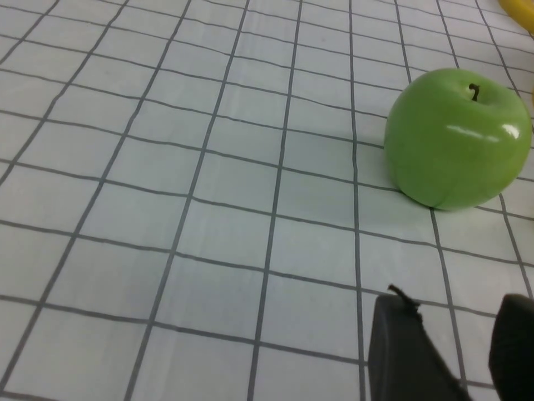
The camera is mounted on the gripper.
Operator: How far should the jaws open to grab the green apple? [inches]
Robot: 3.0in
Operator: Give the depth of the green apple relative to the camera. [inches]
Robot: 10.2in
